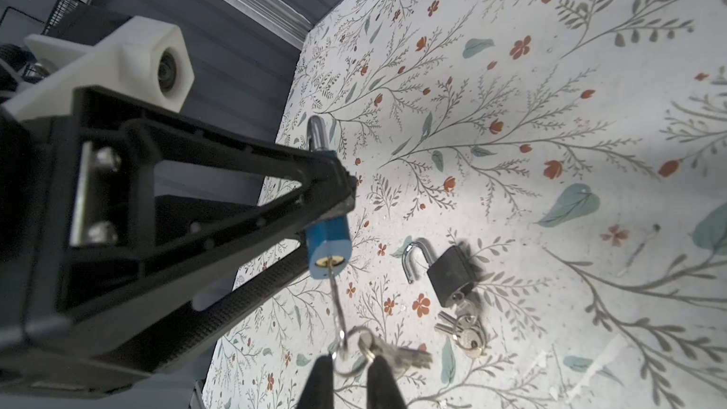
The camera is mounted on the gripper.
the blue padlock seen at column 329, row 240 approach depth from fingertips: 25 mm
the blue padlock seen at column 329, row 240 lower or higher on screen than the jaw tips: higher
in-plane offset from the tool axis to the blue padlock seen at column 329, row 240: 6 mm to the left, 27 mm up
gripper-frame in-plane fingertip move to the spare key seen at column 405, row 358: 42 mm to the right, 120 mm down
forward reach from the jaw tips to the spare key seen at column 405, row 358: 95 mm
